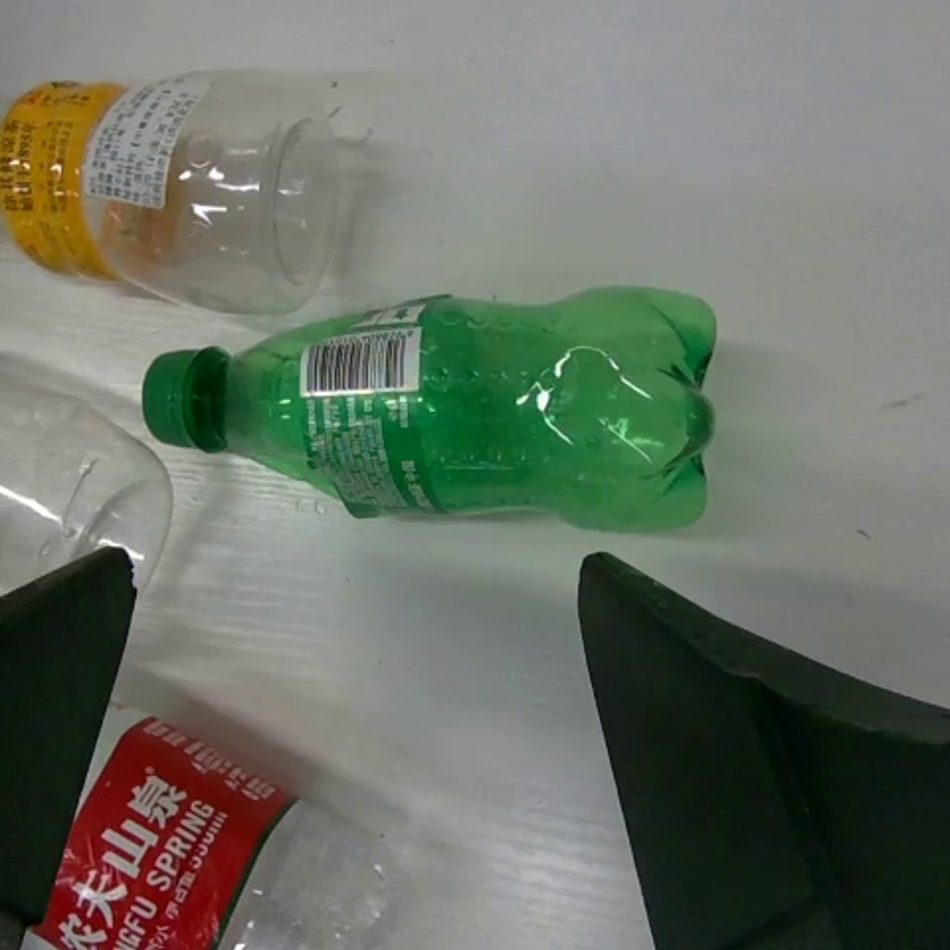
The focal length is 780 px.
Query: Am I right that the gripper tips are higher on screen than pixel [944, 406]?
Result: No.
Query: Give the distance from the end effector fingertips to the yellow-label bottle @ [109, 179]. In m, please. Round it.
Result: ~0.13 m.
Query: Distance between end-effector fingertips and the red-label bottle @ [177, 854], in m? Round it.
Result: ~0.10 m.
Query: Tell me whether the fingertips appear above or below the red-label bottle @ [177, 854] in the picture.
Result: Above.
